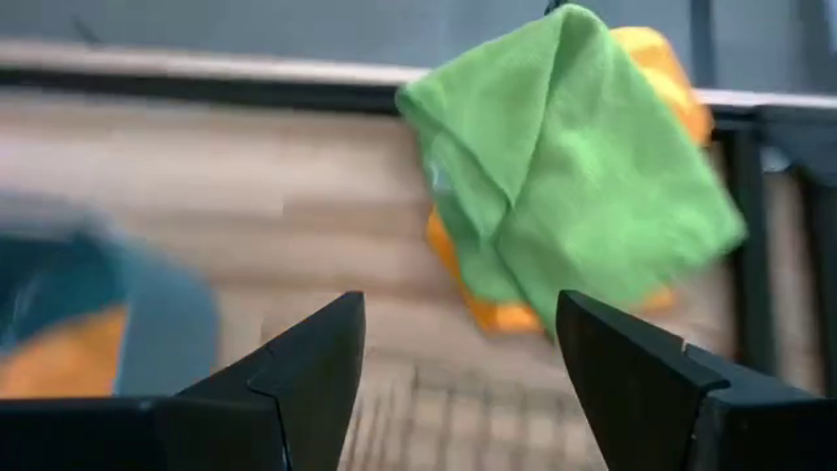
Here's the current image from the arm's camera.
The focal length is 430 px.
1. Looking at the gripper, is the green towel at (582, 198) off to its left or its right?
Right.
